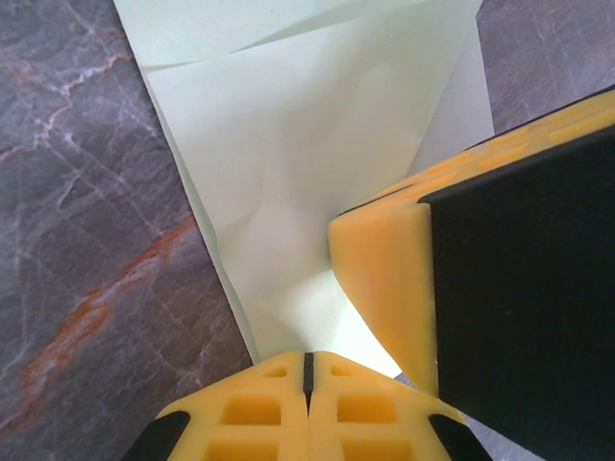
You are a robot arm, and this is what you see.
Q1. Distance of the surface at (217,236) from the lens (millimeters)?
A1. About 81 millimeters from the camera.

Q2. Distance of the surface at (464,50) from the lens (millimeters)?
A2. About 108 millimeters from the camera.

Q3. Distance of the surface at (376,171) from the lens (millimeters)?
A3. About 98 millimeters from the camera.

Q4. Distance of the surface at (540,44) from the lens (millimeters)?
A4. About 123 millimeters from the camera.

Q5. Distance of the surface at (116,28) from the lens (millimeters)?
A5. About 68 millimeters from the camera.

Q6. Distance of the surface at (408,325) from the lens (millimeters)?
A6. About 64 millimeters from the camera.

